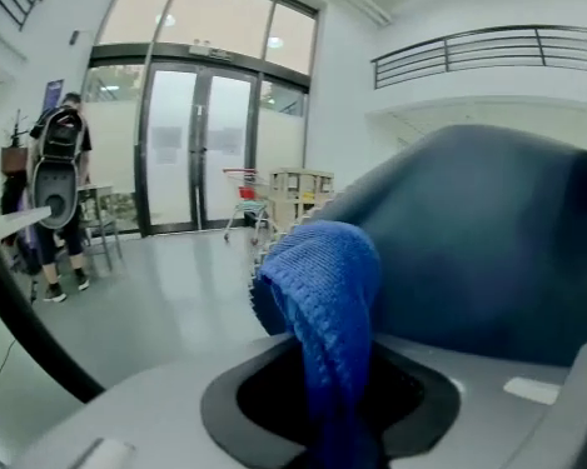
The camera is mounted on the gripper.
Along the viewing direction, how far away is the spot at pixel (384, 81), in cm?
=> 292.4 cm
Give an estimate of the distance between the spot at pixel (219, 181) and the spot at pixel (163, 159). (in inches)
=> 35.1 in
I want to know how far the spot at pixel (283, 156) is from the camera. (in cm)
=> 325.2 cm
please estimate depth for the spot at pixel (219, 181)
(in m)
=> 2.888 m
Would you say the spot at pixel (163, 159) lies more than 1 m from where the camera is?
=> Yes
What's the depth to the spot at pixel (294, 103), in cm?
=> 308.7 cm
